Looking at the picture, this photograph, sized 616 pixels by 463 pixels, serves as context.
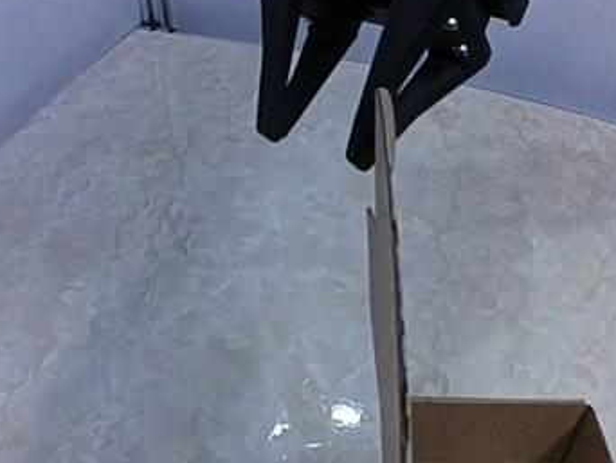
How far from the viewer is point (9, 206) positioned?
0.546 m

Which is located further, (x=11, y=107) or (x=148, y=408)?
(x=11, y=107)

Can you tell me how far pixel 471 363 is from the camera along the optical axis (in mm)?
413

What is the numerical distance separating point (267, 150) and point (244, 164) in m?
0.029

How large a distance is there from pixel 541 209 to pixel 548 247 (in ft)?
0.155

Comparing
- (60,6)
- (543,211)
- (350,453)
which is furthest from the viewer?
(60,6)

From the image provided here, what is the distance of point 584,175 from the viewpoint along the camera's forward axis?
553mm

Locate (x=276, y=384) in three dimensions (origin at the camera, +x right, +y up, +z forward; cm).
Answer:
(-2.2, -9.9, 40.6)

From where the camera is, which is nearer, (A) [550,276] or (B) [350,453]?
(B) [350,453]

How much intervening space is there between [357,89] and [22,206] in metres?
0.353

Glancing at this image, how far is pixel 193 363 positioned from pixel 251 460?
0.275ft

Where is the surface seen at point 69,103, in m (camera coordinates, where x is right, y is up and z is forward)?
(-0.264, 0.142, 0.661)

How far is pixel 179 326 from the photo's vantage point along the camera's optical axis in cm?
44.2

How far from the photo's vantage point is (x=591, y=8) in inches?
24.69

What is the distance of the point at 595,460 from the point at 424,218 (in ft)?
0.931

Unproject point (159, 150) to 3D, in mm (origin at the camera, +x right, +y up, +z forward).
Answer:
(-141, 77, 592)

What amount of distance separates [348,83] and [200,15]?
28.2 cm

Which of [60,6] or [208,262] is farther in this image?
[60,6]

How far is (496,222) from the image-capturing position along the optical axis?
0.510 meters

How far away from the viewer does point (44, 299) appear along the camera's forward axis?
1.527 feet

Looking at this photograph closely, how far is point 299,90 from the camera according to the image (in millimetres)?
266

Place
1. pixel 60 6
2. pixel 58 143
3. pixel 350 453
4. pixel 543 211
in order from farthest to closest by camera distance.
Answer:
pixel 60 6, pixel 58 143, pixel 543 211, pixel 350 453

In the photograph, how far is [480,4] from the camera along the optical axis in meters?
0.228
